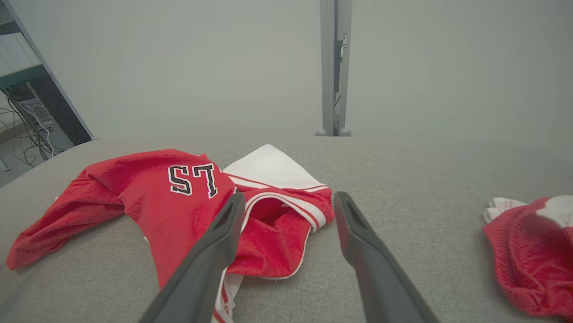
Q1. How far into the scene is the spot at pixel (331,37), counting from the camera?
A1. It's roughly 56.4 centimetres from the lens.

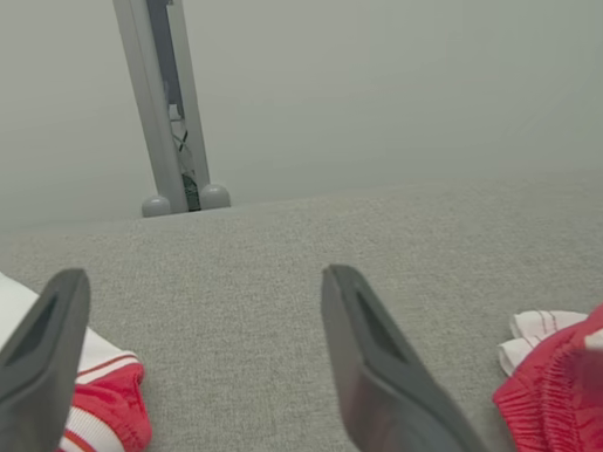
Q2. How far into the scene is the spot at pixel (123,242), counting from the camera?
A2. It's roughly 40.1 centimetres from the lens.

